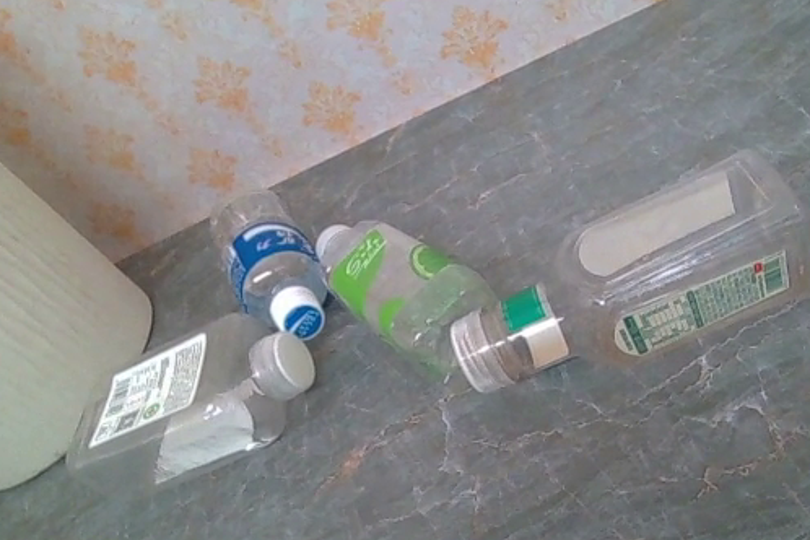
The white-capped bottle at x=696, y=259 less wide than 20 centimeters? Yes
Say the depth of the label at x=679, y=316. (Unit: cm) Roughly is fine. That's 28 centimeters.
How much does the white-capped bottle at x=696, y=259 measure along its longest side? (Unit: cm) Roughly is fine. Looks like 16 centimeters.
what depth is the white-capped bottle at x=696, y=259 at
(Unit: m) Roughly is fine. Roughly 0.26 meters from the viewpoint.
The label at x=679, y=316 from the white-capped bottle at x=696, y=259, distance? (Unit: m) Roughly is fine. Looks like 0.03 meters.
